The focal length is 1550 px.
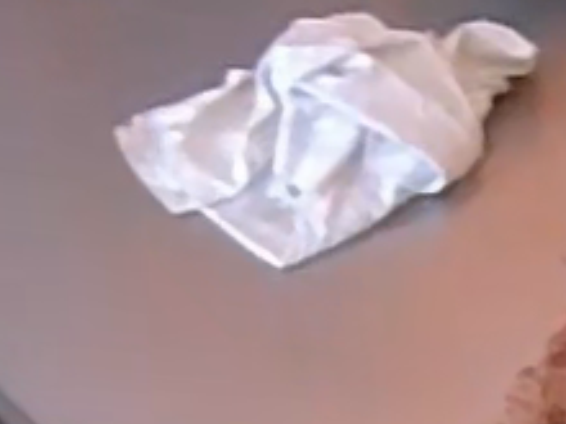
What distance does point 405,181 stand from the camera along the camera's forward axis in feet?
3.179

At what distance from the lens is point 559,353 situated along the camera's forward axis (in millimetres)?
844

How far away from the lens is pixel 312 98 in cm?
98.5

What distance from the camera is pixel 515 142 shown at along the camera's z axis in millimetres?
1150

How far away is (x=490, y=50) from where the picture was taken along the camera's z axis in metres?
1.036

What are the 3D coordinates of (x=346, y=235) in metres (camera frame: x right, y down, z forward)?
(0.039, 0.014, 0.972)

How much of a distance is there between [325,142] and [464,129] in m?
0.089

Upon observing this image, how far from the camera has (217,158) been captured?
39.62 inches

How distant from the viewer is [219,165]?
3.292 feet

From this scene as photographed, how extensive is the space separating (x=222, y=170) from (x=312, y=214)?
75mm

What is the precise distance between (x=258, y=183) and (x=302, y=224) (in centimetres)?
5.8

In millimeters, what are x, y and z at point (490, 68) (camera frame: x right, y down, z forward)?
(140, -98, 1050)

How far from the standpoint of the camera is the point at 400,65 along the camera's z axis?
39.97 inches

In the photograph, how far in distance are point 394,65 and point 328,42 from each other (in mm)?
46

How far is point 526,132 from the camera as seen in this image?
1.135 metres

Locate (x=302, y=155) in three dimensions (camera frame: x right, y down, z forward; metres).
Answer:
(0.012, -0.036, 0.991)

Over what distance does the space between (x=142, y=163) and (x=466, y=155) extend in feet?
0.709
